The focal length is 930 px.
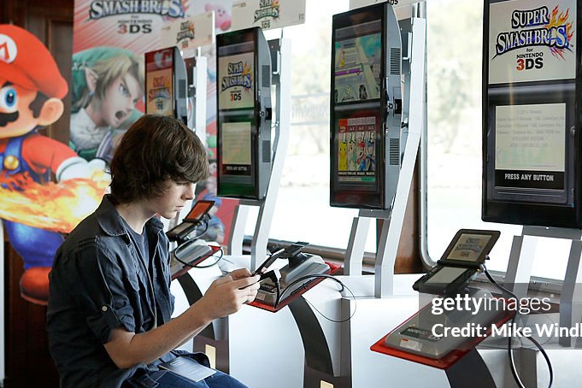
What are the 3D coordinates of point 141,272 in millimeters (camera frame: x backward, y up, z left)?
(-2618, -219, 418)

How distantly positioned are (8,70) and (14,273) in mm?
1462

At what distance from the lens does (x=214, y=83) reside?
5412 millimetres

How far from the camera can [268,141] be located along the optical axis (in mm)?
3910

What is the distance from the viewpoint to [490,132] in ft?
8.33

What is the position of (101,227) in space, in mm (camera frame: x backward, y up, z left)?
(-2493, -90, 504)

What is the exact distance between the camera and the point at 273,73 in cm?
392

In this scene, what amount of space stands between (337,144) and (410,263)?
118 cm

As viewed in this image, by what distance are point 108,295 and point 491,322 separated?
97cm

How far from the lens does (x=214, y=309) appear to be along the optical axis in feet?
7.93

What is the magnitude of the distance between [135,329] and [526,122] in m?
1.19

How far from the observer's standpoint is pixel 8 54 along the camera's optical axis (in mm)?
5268

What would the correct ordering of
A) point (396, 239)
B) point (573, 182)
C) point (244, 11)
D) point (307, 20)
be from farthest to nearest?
1. point (307, 20)
2. point (244, 11)
3. point (396, 239)
4. point (573, 182)

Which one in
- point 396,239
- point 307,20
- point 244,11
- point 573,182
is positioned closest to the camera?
point 573,182

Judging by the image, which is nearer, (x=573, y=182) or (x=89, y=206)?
(x=573, y=182)

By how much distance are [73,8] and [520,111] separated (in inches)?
174

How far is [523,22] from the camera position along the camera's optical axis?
2433mm

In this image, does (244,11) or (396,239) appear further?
(244,11)

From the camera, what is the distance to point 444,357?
7.30ft

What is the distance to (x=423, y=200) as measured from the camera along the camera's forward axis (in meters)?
4.31

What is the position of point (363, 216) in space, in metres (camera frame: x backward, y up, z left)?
(-3.29, -0.08, -0.26)

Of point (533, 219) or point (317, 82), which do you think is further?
point (317, 82)

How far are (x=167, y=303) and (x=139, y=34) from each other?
10.2 ft
